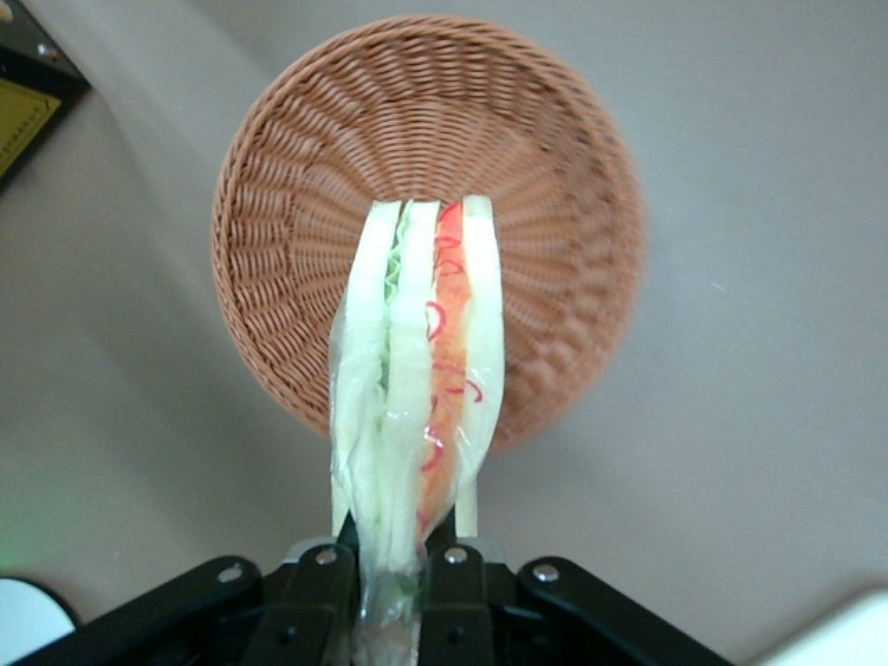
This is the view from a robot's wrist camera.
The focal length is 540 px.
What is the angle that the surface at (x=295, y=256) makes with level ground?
roughly 2°
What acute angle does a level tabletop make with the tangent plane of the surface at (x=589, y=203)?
roughly 58°
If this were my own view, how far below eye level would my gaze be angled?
roughly 78°
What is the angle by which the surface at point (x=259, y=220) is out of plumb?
roughly 31°
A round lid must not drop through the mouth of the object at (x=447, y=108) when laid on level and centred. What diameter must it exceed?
roughly 27 cm
